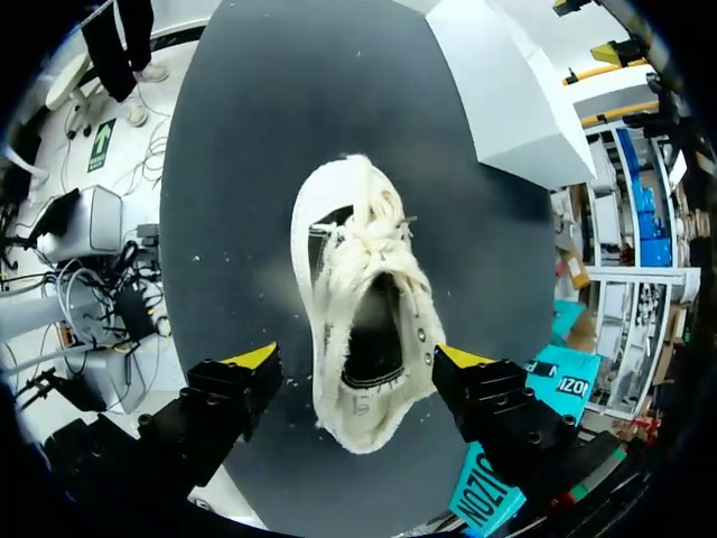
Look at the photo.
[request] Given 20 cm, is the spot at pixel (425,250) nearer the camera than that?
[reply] no
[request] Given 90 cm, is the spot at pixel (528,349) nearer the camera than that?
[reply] yes
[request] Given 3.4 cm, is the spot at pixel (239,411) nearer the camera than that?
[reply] no
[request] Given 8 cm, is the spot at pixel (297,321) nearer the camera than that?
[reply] no
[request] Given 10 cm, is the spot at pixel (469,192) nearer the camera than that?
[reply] no
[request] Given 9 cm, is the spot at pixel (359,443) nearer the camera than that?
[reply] no
